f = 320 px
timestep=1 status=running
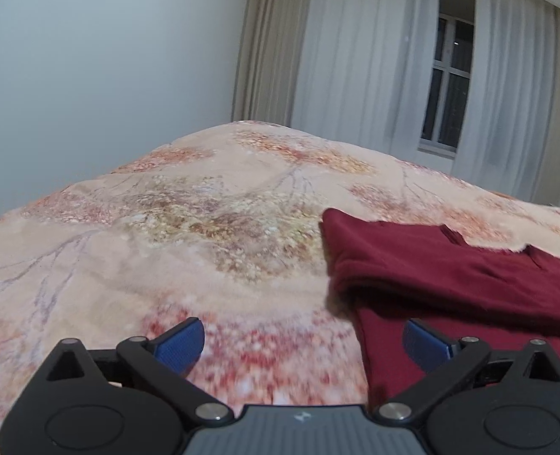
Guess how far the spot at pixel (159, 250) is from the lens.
9.4 in
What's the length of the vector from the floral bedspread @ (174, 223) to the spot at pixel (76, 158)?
49.4 in
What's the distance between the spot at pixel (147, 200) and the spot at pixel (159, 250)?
4.7 in
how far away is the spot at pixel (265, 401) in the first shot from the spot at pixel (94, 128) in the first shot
59.5 in
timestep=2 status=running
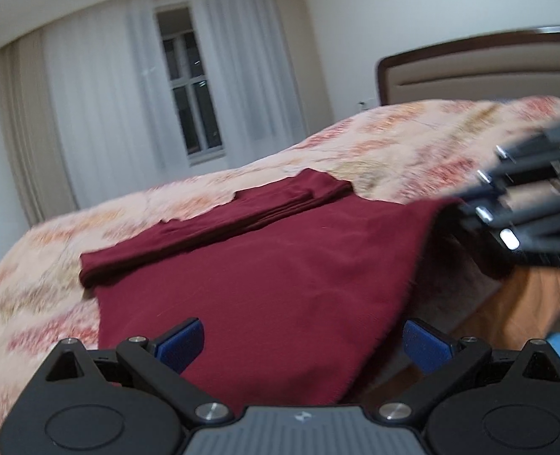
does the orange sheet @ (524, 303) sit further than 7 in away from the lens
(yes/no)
yes
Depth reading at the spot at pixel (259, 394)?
6.6 in
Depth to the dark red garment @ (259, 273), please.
10.2 in
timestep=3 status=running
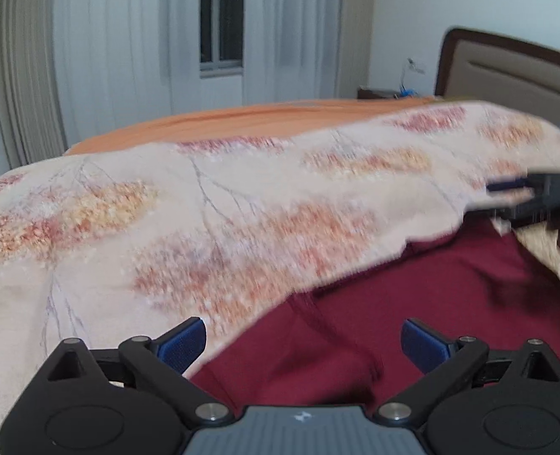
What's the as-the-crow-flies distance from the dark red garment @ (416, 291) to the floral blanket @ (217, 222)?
9.1 in
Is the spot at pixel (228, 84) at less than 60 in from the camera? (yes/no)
no
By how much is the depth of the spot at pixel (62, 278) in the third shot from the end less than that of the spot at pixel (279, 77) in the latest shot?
85.1 in
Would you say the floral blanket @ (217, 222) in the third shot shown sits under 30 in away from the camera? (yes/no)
yes
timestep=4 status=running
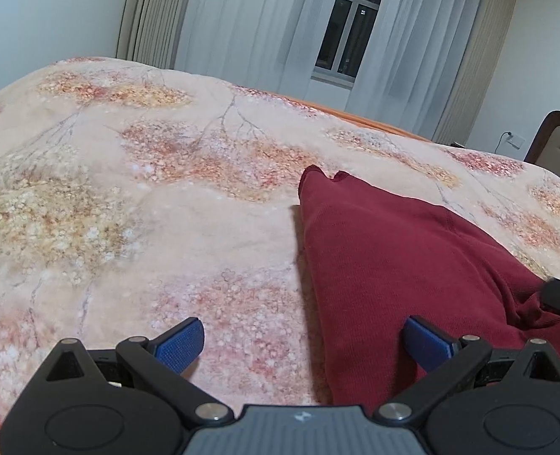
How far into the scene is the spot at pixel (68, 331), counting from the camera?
5.4 in
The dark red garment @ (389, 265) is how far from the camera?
6.8 in
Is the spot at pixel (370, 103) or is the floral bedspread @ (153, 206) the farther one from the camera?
the spot at pixel (370, 103)
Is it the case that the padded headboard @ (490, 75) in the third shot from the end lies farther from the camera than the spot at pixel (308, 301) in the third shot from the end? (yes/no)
yes
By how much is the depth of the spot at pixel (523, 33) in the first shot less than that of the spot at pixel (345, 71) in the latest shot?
42.0 in
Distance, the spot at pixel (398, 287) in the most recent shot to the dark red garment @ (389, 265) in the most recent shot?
0.7 in
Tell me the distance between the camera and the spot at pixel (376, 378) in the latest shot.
4.9 in
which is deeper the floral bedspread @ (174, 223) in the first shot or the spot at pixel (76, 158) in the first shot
the spot at pixel (76, 158) in the first shot
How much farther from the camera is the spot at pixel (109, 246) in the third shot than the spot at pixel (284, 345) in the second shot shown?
4.4 in
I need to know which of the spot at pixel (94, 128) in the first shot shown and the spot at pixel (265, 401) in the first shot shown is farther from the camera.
the spot at pixel (94, 128) in the first shot shown
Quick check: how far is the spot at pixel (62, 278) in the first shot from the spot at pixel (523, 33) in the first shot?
125.8 in
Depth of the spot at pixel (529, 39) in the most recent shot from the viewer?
60.3 in
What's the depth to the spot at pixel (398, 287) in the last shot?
6.3 in
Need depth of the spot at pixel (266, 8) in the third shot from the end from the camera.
101.2 in
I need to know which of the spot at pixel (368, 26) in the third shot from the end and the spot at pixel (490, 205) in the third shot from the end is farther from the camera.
the spot at pixel (368, 26) in the third shot from the end
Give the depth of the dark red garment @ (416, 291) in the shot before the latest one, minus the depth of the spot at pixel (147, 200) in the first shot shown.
-2.2 in
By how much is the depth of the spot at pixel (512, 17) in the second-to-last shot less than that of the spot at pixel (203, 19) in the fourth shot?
32.9 in
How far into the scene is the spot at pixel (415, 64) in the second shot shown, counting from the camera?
66.3 in
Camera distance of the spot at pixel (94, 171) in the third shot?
16.4 in
